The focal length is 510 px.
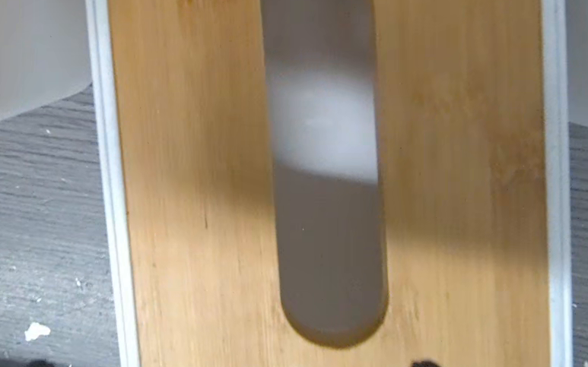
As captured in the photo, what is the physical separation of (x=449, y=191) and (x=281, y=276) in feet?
0.163

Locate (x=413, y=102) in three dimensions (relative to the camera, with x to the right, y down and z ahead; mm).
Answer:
(30, -21, 136)

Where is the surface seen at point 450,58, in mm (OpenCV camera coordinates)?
(40, -31, 134)

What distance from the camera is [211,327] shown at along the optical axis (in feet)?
0.487

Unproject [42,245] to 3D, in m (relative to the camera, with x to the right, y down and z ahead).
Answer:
(-0.105, 0.024, 0.208)

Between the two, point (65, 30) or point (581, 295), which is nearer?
point (65, 30)

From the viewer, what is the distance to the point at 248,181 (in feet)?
0.460

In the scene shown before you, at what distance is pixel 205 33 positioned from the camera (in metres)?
0.129

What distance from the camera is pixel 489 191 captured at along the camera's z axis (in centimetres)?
14.3

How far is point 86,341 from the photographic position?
218mm

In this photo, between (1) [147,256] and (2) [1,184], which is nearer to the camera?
(1) [147,256]

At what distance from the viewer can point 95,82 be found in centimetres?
13.1

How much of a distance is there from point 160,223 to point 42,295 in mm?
105

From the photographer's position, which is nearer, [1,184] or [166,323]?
[166,323]

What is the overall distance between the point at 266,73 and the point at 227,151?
0.022 meters

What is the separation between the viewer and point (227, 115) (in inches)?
5.31

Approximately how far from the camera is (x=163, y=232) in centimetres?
14.2

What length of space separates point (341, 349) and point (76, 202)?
12.0 centimetres

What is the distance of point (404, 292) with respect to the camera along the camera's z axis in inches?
5.82

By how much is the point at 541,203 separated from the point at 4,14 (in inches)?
5.58

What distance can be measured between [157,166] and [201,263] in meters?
0.028
